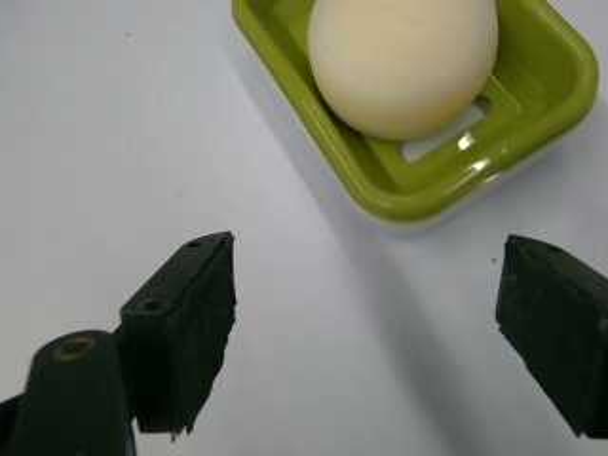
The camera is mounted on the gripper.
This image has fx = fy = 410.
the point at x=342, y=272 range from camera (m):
0.17
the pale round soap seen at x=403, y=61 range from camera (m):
0.13
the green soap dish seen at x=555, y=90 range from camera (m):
0.14
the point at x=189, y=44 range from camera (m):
0.21
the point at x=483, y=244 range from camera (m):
0.16
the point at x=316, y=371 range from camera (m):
0.16
